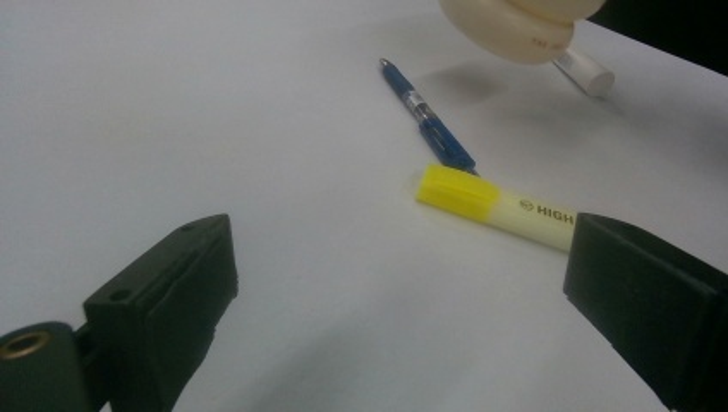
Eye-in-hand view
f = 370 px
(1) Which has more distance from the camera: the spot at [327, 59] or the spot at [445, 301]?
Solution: The spot at [327, 59]
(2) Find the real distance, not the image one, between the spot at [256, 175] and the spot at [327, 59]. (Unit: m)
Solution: 0.154 metres
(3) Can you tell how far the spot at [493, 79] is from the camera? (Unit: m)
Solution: 0.337 metres
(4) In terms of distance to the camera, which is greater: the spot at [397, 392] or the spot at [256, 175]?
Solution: The spot at [256, 175]
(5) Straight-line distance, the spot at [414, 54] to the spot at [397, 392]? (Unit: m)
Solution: 0.299 metres
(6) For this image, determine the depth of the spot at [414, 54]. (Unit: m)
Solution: 0.346 metres
